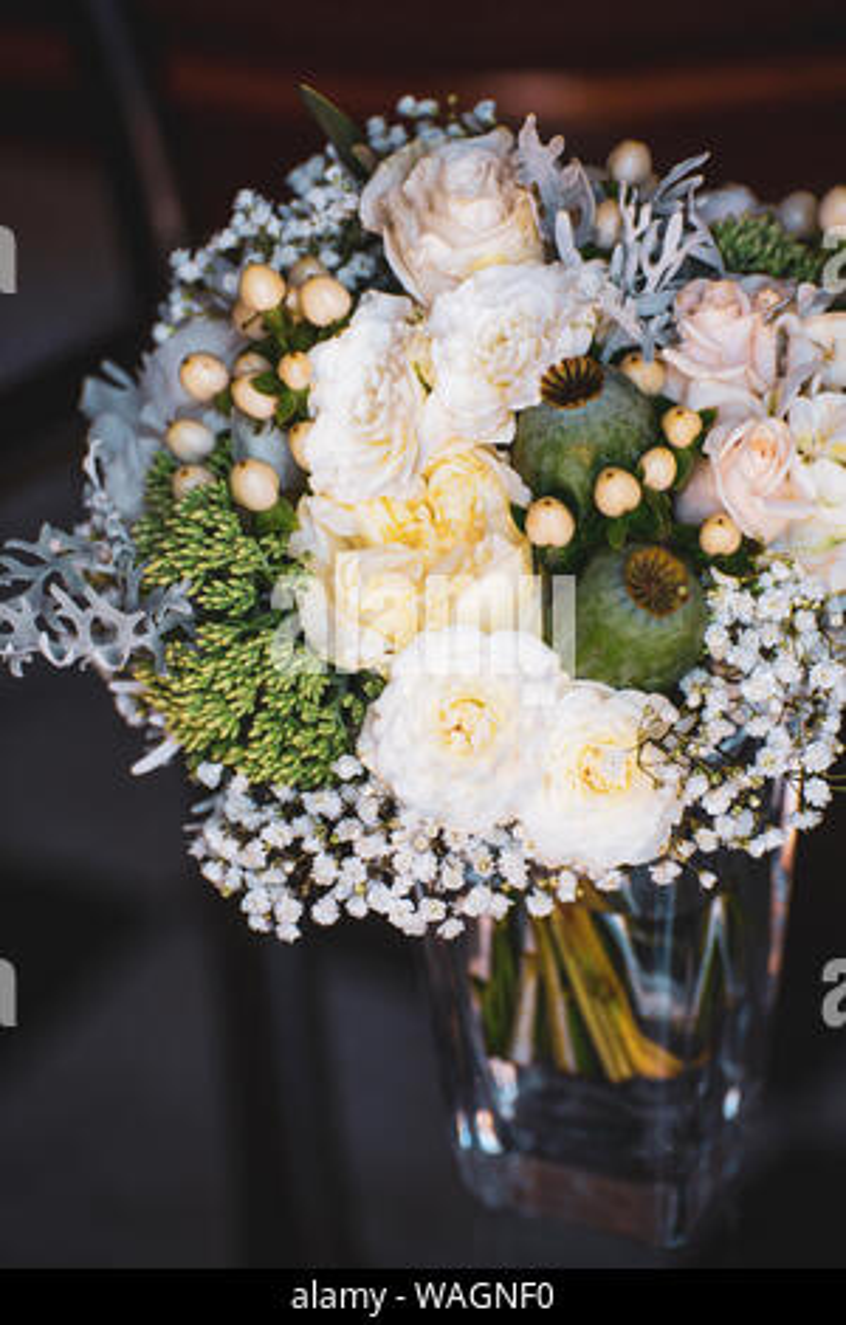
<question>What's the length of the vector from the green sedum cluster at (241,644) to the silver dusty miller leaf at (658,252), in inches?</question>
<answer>About 7 in.</answer>
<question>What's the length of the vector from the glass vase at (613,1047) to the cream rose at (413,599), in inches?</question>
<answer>About 9 in.</answer>
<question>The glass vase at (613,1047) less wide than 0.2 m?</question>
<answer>Yes.</answer>
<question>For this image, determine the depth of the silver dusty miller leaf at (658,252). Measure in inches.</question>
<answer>About 26 in.</answer>
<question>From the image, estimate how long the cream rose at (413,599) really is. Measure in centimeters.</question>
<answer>About 7 cm.</answer>
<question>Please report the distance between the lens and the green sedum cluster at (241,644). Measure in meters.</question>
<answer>About 0.64 m.</answer>
